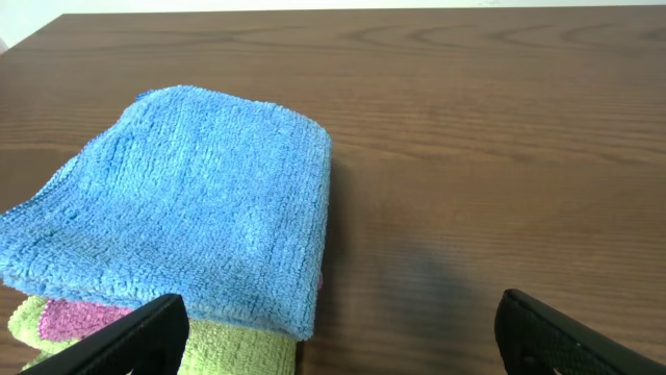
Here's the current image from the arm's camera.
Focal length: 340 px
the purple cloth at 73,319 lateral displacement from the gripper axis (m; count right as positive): -0.127
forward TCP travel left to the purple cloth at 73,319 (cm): 4.7
